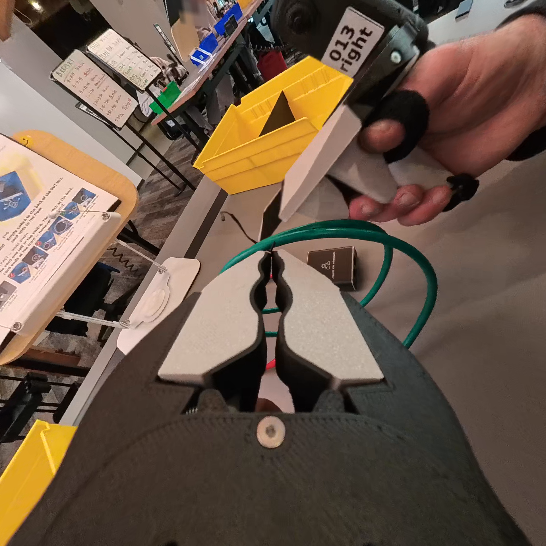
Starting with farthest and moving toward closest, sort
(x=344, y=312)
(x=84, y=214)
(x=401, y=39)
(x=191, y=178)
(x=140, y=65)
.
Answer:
1. (x=191, y=178)
2. (x=140, y=65)
3. (x=84, y=214)
4. (x=401, y=39)
5. (x=344, y=312)

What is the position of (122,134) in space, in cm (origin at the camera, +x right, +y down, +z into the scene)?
(-308.4, -283.4, 468.3)

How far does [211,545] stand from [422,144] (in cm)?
21.7

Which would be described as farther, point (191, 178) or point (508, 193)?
point (191, 178)

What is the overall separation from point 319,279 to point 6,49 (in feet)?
27.59

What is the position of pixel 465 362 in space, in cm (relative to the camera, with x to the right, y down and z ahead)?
(15.5, 7.2, 18.4)

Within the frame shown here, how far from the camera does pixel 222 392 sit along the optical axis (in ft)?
0.22

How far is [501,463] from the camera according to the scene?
0.494 feet

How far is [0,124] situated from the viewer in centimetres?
298.8

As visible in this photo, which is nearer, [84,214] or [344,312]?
[344,312]

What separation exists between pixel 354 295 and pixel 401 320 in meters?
0.06

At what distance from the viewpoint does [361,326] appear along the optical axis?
0.259 feet

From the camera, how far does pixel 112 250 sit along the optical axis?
3.39 m

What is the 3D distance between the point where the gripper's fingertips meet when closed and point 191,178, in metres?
3.35

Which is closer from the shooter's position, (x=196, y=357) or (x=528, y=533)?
(x=196, y=357)

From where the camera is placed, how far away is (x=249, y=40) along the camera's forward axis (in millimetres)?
2686

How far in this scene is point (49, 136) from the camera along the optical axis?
0.39 m

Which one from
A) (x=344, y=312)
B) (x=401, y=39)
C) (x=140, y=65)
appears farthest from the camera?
(x=140, y=65)

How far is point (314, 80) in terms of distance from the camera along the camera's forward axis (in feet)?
1.47

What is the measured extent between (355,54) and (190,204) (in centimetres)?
58.2

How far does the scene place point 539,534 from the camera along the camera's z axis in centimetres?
13.1

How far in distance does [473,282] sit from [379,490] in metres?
0.23

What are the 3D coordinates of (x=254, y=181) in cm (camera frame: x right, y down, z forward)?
(-4.0, -19.1, 48.1)

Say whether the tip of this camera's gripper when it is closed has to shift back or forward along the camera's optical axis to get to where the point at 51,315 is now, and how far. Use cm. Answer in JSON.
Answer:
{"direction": "forward", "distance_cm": 19.9}

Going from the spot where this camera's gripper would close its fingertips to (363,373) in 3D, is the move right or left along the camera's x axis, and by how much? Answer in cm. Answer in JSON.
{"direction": "right", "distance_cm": 2.5}

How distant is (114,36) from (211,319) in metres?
2.13

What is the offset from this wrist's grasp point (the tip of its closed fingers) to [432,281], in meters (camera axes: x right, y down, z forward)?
(0.105, 0.016, 0.008)
